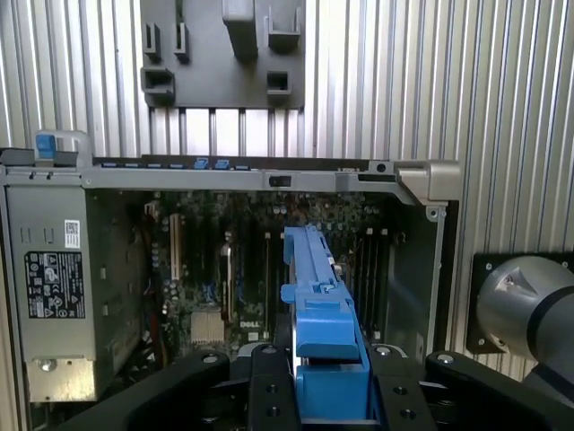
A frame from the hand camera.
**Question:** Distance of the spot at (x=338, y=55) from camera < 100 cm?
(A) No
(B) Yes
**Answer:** (B)

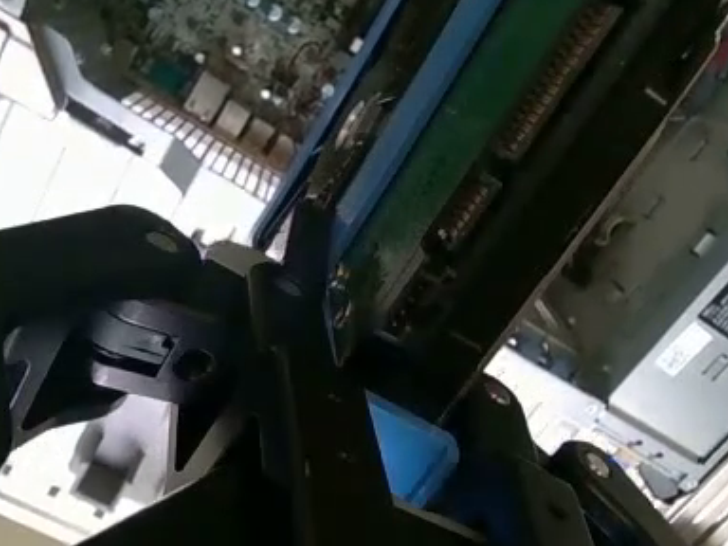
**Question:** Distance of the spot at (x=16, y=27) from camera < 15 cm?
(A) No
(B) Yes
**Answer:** (A)

